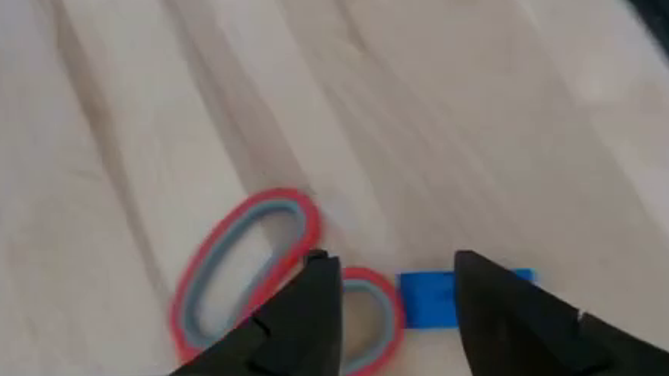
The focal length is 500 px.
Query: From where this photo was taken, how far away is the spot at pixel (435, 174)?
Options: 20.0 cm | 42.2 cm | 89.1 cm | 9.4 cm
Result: 20.0 cm
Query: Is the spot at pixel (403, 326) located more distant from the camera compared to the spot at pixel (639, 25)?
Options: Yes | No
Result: No
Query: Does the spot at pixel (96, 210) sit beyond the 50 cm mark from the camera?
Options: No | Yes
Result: No
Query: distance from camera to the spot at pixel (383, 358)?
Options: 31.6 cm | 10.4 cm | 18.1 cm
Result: 18.1 cm
